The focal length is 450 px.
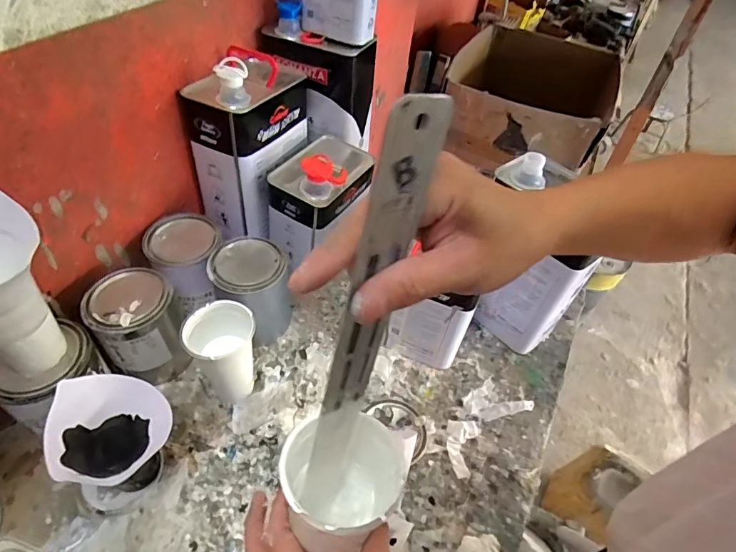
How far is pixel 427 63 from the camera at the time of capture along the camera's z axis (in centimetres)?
105.1

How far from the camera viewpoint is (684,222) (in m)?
0.317

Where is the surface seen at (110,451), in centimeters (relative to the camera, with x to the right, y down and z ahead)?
(-28.6, 19.6, 50.1)

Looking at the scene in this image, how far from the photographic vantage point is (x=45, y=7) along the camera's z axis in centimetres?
43.1

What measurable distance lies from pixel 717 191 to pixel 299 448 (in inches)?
13.78

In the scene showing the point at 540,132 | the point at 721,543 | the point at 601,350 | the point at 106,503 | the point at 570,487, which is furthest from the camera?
the point at 601,350

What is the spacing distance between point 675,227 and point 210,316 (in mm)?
486

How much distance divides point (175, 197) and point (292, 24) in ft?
1.040

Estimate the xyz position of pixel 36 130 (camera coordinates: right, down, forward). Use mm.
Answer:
(-345, -151, 468)

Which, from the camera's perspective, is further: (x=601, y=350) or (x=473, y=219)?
(x=601, y=350)

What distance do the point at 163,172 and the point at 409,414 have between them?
488 mm

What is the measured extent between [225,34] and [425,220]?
58.8 cm

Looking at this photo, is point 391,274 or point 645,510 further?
point 645,510

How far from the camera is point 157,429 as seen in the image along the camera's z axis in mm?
493

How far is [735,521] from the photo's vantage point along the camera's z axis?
262mm

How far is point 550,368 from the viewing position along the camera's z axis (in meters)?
0.708

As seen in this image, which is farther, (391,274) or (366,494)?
(366,494)

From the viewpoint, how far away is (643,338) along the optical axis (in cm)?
176.5

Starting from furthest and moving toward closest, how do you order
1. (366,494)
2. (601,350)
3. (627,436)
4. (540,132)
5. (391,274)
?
1. (601,350)
2. (627,436)
3. (540,132)
4. (366,494)
5. (391,274)

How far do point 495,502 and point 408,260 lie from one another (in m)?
0.478

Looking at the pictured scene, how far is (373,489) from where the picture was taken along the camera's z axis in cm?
36.8

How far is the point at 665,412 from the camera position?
1.579 m

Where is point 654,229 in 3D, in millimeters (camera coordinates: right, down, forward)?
(197, -32, 310)
